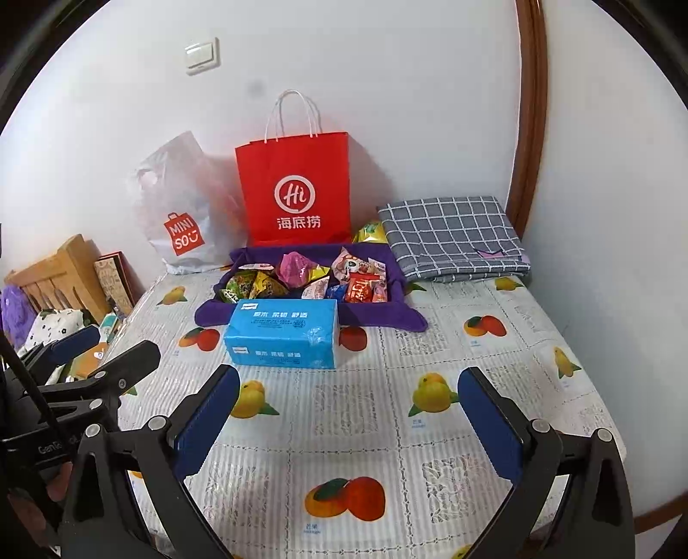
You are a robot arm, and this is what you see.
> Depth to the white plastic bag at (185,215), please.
476 millimeters.
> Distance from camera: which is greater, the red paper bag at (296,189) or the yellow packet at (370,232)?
The yellow packet.
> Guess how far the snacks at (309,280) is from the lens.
485 millimeters.
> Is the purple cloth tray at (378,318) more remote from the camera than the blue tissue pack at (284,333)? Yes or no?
Yes.
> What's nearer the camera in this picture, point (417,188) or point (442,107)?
Point (442,107).
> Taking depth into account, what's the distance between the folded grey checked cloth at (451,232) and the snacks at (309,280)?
349 millimeters.
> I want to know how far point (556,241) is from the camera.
502 millimeters.
